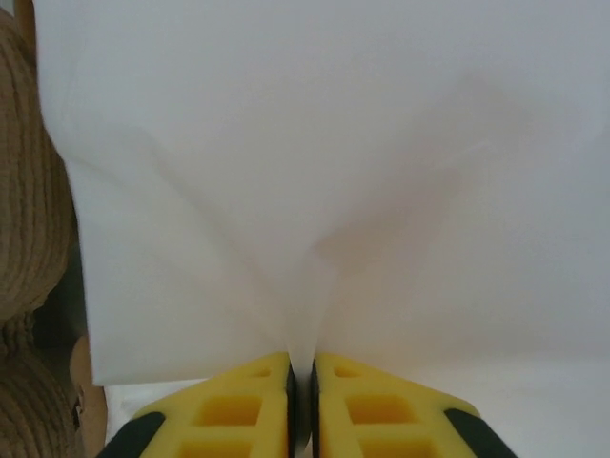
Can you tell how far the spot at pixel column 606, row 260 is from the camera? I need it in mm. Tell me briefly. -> Somewhere near 101 mm.
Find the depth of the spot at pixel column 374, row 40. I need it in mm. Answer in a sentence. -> It's about 96 mm away.
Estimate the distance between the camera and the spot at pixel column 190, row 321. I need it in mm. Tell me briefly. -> Somewhere near 100 mm.
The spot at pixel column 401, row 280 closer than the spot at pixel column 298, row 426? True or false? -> False.
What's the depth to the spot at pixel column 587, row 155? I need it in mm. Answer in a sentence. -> I'd say 101 mm.
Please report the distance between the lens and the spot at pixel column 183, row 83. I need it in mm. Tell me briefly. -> Roughly 99 mm.
